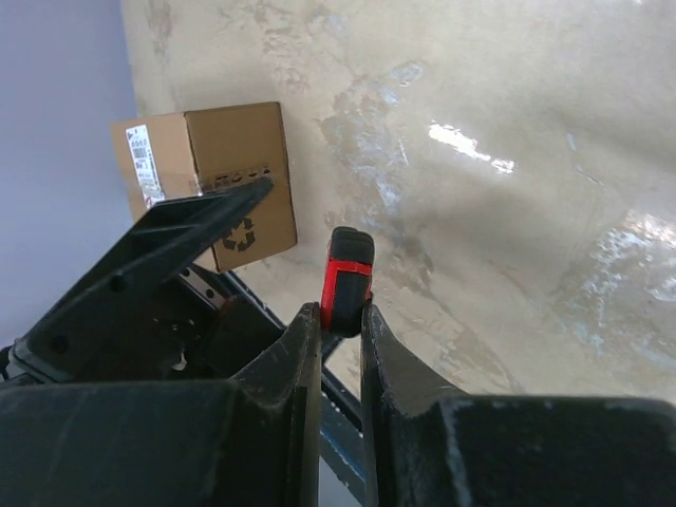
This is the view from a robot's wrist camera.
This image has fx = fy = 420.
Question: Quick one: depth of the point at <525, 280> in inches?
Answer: That's 10.1 inches.

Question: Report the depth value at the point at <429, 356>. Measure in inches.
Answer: Around 13.6 inches.

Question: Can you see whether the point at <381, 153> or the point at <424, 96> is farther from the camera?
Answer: The point at <381, 153> is further.

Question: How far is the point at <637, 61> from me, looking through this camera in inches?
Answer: It's 7.2 inches away.

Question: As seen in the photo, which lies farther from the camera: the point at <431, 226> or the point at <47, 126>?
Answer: That would be the point at <47, 126>.

